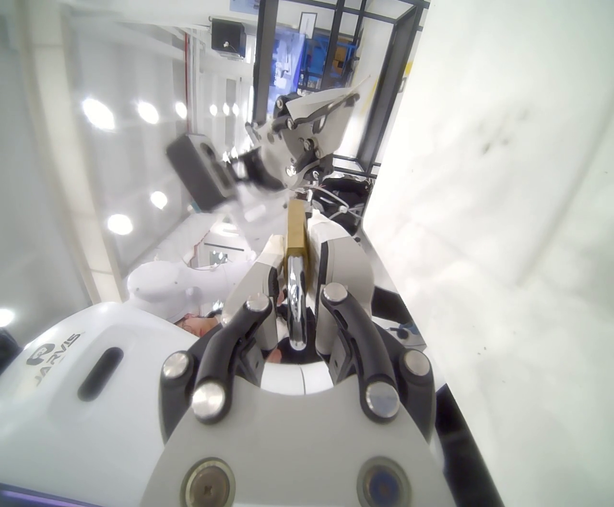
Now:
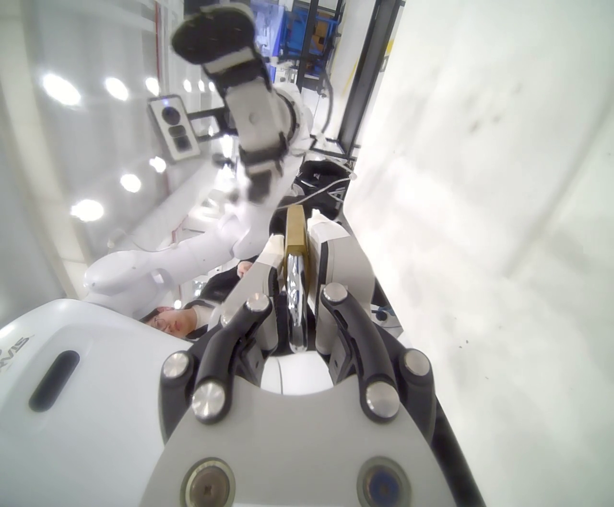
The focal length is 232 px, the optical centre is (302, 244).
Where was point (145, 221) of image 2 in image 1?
[169, 235]
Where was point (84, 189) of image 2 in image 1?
[115, 205]
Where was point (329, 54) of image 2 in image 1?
[348, 76]
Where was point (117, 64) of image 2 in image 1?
[149, 90]
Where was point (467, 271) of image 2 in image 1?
[483, 281]
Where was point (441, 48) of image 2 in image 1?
[454, 77]
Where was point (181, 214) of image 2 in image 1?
[203, 230]
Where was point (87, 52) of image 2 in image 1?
[122, 79]
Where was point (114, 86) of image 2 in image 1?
[146, 111]
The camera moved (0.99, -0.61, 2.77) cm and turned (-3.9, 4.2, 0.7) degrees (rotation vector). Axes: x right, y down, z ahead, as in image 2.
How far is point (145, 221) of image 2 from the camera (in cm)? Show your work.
In image 1: (169, 235)
Lens distortion: small
Corrected for the turn = (169, 235) rotated by (3.9, -4.2, -0.7) degrees = (144, 220)
Disparity in x = 144 − 145 = -1 px, too small to triangulate
Depth ≈ 467.5 cm
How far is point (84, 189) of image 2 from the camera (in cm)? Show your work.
In image 1: (115, 205)
Lens distortion: too large to triangulate
Depth ≈ 347.8 cm
